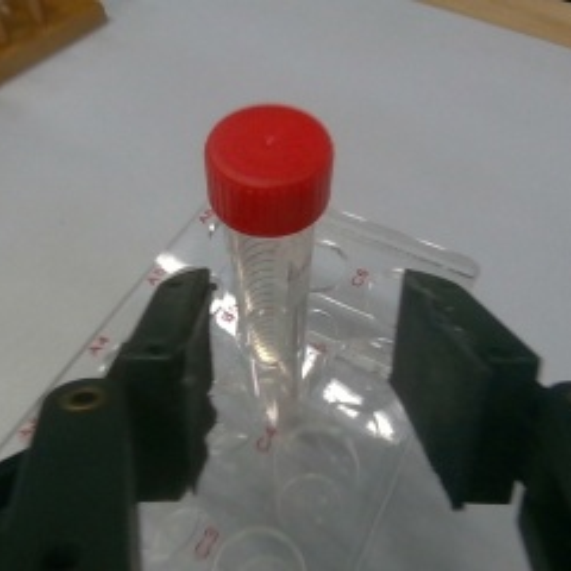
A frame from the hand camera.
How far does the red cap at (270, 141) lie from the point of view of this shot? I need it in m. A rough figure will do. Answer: 0.08 meters.
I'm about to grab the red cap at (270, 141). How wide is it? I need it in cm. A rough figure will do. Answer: 2 centimeters.
